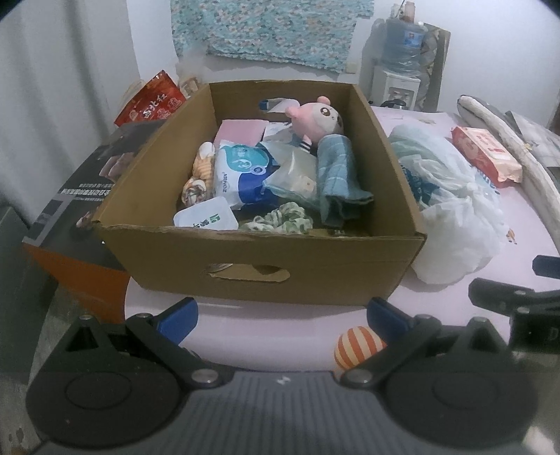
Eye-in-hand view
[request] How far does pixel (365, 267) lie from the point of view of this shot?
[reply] 21 cm
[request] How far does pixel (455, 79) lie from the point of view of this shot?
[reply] 142 cm
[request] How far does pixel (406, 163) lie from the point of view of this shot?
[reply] 29 cm
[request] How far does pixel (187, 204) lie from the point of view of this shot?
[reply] 35 cm
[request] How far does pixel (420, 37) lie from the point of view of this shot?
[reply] 111 cm
